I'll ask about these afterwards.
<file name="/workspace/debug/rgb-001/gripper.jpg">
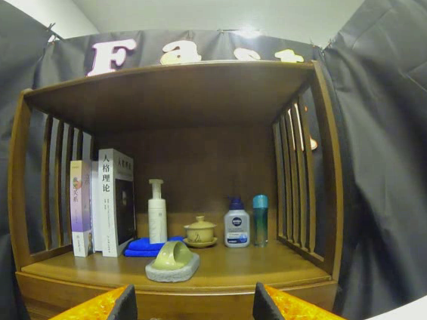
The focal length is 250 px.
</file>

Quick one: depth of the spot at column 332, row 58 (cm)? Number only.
161.6
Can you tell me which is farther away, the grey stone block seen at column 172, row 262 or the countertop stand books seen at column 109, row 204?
countertop stand books
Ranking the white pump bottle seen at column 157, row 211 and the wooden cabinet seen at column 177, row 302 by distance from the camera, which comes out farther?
white pump bottle
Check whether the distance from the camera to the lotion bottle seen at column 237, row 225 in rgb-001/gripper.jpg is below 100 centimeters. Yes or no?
yes
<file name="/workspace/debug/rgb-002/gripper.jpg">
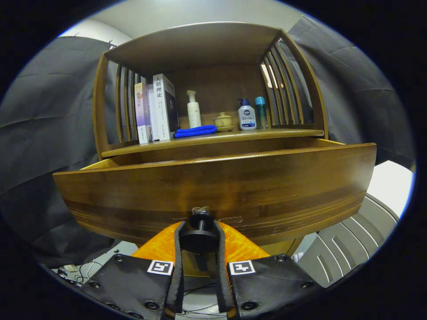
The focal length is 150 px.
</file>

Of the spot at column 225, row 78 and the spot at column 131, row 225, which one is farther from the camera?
spot at column 225, row 78
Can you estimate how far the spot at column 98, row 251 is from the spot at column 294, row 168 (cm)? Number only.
127.5
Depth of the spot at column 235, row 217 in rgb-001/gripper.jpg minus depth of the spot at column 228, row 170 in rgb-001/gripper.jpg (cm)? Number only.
-12.0
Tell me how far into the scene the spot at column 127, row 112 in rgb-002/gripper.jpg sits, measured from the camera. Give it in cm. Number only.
41.3
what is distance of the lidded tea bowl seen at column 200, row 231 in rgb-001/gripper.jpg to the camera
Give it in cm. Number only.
57.2
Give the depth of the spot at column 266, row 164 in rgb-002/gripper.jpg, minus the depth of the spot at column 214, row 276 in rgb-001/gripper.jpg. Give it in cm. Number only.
-23.3
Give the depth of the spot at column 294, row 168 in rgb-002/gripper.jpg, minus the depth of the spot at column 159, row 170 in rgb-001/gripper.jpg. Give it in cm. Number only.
-57.7
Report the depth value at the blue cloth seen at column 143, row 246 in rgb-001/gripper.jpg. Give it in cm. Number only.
50.3
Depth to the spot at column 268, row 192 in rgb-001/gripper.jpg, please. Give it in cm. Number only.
68.4
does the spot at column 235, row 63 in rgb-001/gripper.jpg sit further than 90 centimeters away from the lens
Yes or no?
no
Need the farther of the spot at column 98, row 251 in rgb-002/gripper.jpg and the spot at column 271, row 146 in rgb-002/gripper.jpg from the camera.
spot at column 98, row 251 in rgb-002/gripper.jpg
